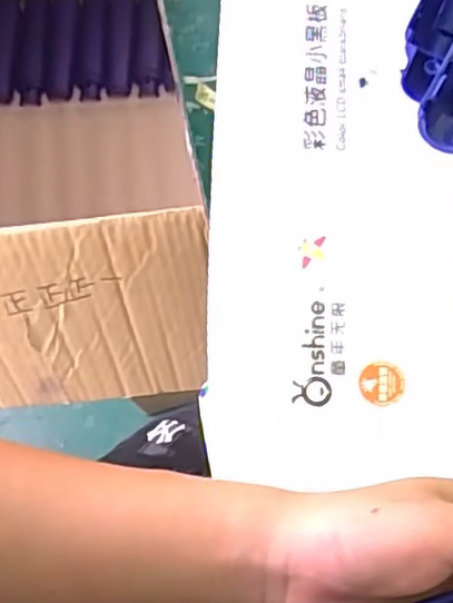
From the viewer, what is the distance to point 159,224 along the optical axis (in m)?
0.533

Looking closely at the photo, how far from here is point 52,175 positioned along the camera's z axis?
41.23 inches

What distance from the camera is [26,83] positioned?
0.980 meters

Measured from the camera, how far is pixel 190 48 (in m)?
0.417

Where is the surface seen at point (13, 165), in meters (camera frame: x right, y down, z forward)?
(-0.285, -0.179, 1.041)

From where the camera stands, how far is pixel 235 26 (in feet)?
1.378

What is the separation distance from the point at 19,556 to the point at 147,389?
1.176ft

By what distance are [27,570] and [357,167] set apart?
0.250 meters

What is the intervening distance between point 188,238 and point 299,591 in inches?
12.88

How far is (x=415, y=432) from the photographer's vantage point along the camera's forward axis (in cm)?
31.6

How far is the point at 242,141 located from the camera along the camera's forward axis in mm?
388

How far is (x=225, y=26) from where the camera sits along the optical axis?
421 millimetres

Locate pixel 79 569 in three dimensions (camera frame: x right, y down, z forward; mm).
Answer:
(-59, 108, 278)

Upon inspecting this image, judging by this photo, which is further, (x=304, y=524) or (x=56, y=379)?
(x=56, y=379)

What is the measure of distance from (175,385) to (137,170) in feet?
1.574

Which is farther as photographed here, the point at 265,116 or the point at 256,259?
the point at 265,116

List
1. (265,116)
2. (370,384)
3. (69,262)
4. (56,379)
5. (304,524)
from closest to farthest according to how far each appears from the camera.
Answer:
(304,524)
(370,384)
(265,116)
(69,262)
(56,379)

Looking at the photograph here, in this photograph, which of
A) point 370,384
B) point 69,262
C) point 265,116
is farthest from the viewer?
point 69,262

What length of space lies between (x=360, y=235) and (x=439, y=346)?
70 mm

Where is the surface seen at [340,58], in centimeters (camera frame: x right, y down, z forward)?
(6.4, -13.2, 40.5)

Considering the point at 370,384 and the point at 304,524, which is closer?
the point at 304,524

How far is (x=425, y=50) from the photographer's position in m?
0.382

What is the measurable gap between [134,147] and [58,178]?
12.1 cm
